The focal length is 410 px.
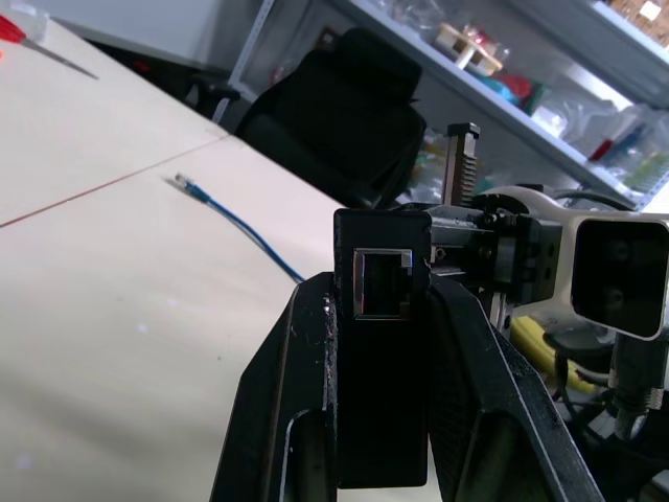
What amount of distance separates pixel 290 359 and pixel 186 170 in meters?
0.444

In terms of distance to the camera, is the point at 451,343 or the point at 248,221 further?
the point at 248,221

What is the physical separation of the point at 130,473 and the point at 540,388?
0.166m

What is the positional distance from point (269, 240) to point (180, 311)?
0.179 meters

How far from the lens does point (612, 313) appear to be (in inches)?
5.75

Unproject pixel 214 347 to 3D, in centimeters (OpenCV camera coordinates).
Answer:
(-7.4, 5.8, 25.4)

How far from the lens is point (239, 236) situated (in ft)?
1.322

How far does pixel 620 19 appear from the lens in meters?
1.224

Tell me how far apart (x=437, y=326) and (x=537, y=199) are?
127 mm

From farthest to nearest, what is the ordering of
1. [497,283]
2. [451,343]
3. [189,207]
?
[189,207] → [497,283] → [451,343]

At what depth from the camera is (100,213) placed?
0.308 meters

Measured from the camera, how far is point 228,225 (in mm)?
411

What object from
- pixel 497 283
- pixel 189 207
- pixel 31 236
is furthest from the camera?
pixel 189 207

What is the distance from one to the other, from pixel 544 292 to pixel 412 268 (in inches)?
3.83

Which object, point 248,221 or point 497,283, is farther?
point 248,221

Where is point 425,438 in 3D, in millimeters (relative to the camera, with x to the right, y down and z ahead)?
(19, 38, 84)

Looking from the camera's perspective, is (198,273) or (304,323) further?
(198,273)

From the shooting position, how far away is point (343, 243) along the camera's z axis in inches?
3.47

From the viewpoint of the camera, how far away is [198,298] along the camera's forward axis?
28.6 centimetres

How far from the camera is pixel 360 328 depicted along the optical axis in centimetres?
8.4

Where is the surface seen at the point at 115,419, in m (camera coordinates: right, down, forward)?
(-0.096, 0.073, 0.178)

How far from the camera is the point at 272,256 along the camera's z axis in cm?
40.6

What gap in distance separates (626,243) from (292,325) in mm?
133
